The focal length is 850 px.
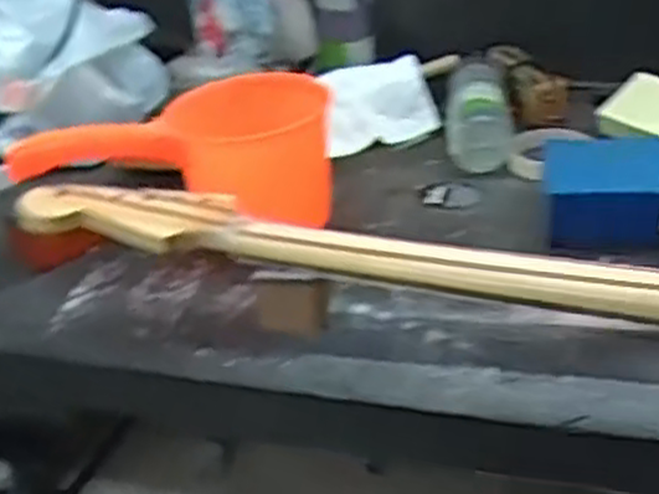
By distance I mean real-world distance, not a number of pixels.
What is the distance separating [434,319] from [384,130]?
36.7 cm

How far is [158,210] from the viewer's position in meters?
0.695

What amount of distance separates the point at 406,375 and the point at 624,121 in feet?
1.377

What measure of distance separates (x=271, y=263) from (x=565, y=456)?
0.260 m

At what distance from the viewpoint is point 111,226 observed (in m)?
0.674

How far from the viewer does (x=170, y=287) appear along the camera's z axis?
2.540ft

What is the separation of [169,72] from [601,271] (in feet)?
2.217

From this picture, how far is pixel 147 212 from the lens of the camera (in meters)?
0.687

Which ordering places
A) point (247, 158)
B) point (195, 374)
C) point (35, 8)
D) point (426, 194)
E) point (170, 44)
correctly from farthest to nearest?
point (170, 44), point (35, 8), point (426, 194), point (247, 158), point (195, 374)

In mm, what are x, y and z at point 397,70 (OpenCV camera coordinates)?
(77, -200, 961)

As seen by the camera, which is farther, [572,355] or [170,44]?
[170,44]

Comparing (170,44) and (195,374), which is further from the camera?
(170,44)

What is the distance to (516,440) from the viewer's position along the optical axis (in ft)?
1.967

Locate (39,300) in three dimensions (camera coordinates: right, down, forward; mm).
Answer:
(-260, 48, 758)

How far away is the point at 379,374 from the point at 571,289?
15.2cm

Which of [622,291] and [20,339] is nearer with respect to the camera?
[622,291]

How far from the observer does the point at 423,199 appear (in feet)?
2.808

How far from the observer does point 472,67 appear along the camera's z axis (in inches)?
37.15

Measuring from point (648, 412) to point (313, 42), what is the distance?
699 millimetres

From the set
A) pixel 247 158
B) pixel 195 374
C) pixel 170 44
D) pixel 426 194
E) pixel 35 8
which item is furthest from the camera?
pixel 170 44

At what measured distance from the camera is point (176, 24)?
117.6cm

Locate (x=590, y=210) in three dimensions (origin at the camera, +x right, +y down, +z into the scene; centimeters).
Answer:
(22.0, -3.1, 71.6)

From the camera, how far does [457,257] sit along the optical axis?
2.079ft
